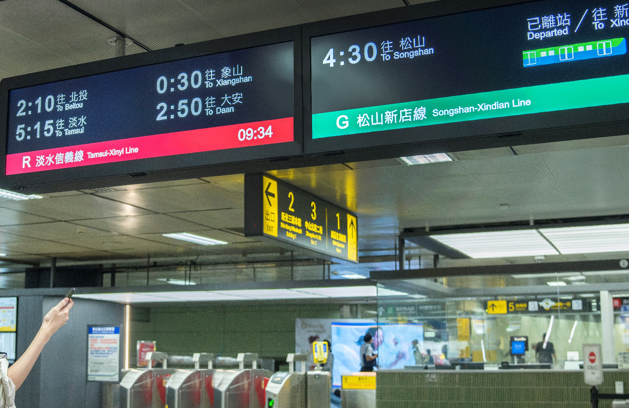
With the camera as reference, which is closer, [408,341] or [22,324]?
[408,341]

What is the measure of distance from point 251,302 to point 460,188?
1160cm

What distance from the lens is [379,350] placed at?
896 centimetres

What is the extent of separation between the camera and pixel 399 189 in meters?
7.49

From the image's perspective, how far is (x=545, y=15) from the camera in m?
3.09

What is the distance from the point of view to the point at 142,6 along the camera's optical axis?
3805 millimetres

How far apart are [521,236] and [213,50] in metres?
7.47

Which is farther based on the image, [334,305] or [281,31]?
[334,305]

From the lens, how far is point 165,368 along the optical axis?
13.2 metres

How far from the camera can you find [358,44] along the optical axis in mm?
3363

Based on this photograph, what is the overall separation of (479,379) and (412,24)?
5902 millimetres

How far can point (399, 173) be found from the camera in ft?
22.3

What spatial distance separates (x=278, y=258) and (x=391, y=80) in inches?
432

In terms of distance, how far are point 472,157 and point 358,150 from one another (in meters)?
3.05

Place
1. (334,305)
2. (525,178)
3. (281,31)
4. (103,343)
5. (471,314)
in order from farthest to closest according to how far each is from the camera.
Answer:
(334,305), (103,343), (471,314), (525,178), (281,31)

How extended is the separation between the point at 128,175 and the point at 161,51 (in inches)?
23.8

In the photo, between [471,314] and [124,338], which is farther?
[124,338]

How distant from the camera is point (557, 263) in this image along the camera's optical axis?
817cm

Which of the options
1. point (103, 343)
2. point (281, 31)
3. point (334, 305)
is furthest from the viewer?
point (334, 305)

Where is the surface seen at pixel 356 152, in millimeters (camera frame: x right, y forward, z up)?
(178, 3310, 217)

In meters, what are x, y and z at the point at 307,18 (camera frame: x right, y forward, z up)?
(-0.03, 4.01, 0.94)

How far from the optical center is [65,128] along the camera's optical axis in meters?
3.83

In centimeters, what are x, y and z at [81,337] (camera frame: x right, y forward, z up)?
(-385, 1288, -220)
